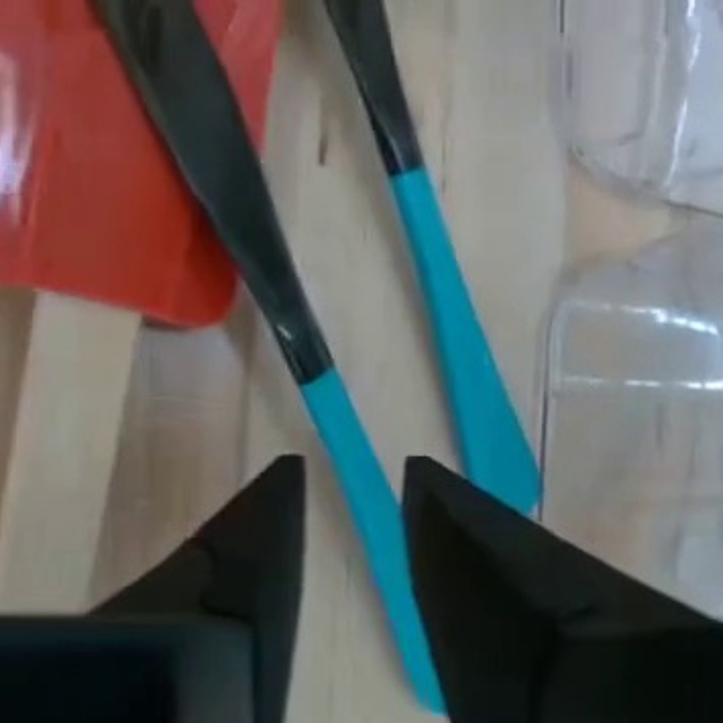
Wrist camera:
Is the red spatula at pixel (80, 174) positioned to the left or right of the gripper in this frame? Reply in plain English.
With the gripper as reference, the red spatula at pixel (80, 174) sits to the left.
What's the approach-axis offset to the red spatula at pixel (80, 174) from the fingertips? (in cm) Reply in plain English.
The red spatula at pixel (80, 174) lies ahead of the gripper tips, along the gripper axis, by 3.5 centimetres.
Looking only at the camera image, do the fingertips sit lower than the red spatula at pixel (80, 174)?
Yes.
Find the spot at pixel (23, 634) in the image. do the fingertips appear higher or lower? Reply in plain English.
The fingertips are higher in the image.
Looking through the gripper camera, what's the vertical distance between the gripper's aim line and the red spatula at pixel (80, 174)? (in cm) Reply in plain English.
The vertical component of the red spatula at pixel (80, 174)'s offset from the gripper axis, in the wrist image, is 4.6 centimetres up.
